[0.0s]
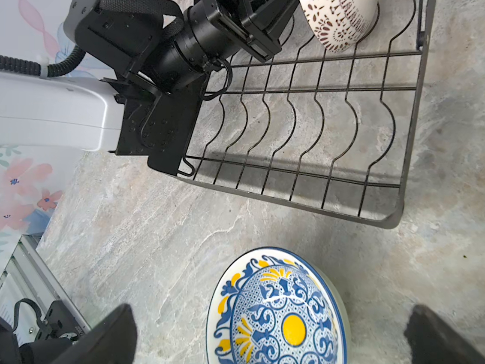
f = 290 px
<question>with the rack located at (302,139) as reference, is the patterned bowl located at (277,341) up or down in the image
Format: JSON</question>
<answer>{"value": "down"}</answer>
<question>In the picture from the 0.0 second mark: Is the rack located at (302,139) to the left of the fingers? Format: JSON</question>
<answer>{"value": false}</answer>
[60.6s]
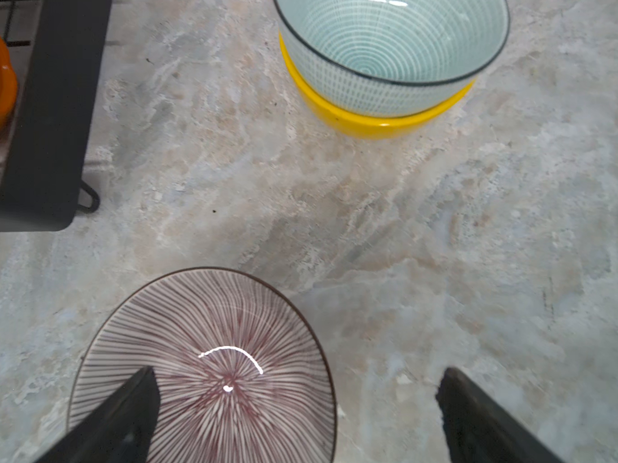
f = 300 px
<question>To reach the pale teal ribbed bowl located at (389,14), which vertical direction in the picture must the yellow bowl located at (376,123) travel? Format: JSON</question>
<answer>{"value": "up"}</answer>
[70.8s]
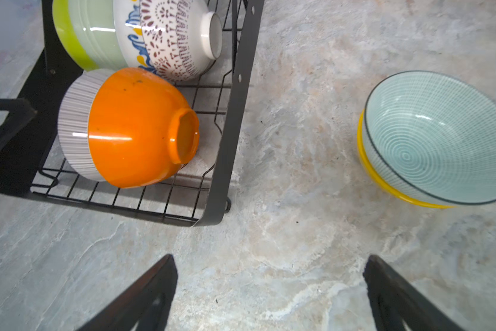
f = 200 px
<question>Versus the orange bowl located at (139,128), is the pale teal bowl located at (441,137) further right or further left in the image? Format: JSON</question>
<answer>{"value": "right"}</answer>
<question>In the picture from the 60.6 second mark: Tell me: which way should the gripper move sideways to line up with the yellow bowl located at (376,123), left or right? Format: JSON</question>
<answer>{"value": "right"}</answer>
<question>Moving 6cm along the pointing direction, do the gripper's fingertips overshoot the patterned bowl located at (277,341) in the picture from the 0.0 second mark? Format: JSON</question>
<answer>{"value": false}</answer>
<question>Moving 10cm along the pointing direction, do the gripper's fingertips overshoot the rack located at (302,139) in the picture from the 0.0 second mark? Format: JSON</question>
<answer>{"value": false}</answer>
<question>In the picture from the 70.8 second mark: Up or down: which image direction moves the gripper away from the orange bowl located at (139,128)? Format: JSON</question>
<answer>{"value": "down"}</answer>
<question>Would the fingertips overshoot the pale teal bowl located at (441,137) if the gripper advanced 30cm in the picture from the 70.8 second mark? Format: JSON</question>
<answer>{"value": true}</answer>
